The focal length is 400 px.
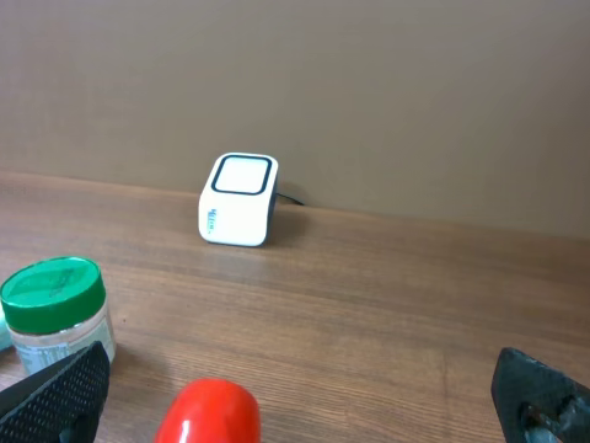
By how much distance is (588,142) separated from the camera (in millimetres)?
531

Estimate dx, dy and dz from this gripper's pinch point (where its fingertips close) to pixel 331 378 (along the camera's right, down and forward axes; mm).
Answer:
(29, 94, 232)

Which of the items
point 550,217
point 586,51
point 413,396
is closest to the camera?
point 413,396

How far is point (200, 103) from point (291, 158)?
0.532ft

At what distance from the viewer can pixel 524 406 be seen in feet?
0.27

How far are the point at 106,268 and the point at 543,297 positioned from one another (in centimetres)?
50.0

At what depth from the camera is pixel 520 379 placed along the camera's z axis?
83 millimetres

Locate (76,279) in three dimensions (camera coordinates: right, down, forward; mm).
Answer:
(-160, 43, 294)

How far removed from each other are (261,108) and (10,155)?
1.582 feet

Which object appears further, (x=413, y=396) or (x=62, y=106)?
(x=62, y=106)

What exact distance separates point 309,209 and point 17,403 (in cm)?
57.5

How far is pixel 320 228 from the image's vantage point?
1.899 ft

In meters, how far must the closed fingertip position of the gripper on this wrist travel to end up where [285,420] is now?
0.23

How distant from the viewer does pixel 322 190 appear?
2.090 ft

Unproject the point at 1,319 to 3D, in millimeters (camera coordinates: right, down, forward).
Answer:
(-243, 81, 332)

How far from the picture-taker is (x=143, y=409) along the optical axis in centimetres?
29.3

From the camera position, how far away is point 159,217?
585 mm

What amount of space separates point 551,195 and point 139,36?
647 mm

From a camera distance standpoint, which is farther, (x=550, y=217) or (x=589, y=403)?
(x=550, y=217)

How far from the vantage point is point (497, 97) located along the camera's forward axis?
1.740 ft

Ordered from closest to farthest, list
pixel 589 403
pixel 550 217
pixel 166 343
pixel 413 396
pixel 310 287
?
pixel 589 403 < pixel 413 396 < pixel 166 343 < pixel 310 287 < pixel 550 217

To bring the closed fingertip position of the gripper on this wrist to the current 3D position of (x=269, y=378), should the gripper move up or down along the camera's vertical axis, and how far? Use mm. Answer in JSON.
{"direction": "down", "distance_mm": 93}

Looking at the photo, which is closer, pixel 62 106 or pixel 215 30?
pixel 215 30

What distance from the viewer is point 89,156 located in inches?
27.25

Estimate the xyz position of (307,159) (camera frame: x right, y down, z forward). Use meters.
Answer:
(0.020, -0.096, 0.619)

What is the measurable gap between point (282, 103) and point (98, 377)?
1.776 feet

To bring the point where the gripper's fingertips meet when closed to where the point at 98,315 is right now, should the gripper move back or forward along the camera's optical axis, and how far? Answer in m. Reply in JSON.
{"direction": "forward", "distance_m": 0.204}
